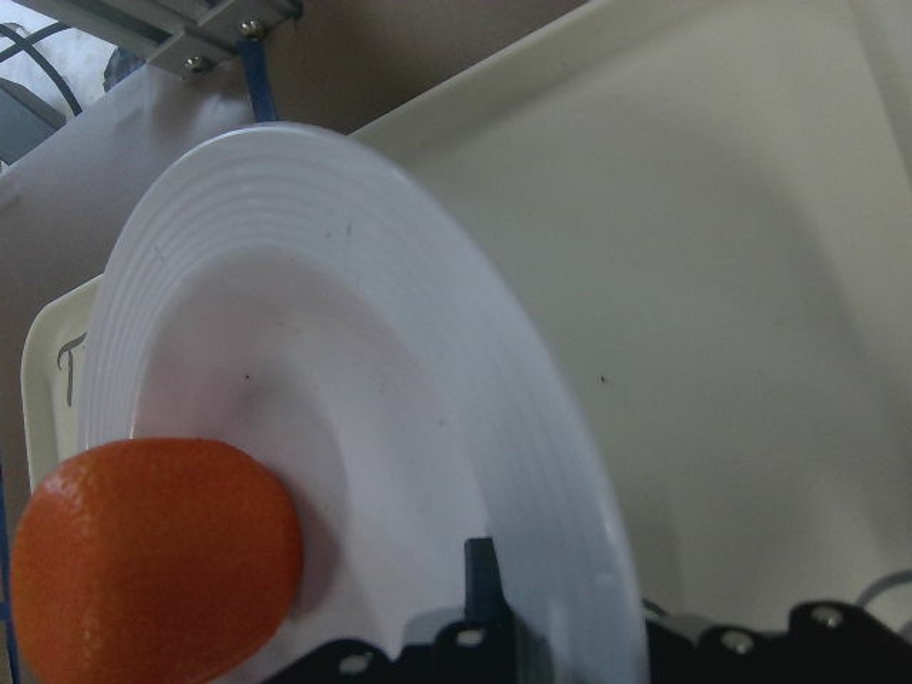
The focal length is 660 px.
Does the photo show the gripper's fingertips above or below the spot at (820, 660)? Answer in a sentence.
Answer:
The gripper's fingertips appear above the spot at (820, 660) in the photo.
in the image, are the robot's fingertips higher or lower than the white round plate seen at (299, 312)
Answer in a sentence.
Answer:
In the image, the robot's fingertips appear lower than the white round plate seen at (299, 312).
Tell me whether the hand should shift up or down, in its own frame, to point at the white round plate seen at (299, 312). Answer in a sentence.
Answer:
In gripper coordinates, the vertical direction toward the white round plate seen at (299, 312) is up.
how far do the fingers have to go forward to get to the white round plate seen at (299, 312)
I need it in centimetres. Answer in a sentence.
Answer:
The approach depth from the fingertips to the white round plate seen at (299, 312) is about 3.2cm.
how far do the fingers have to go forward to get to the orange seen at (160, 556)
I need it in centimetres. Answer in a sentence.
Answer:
The approach depth from the fingertips to the orange seen at (160, 556) is about 3.2cm.
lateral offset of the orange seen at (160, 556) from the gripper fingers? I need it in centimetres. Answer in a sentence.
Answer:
The sideways correction needed to align the end effector with the orange seen at (160, 556) is 9.9cm to the left.
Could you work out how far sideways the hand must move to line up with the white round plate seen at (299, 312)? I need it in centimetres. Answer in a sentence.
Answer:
In the left-right direction, the white round plate seen at (299, 312) is displaced from the claw by 5.7cm to the left.
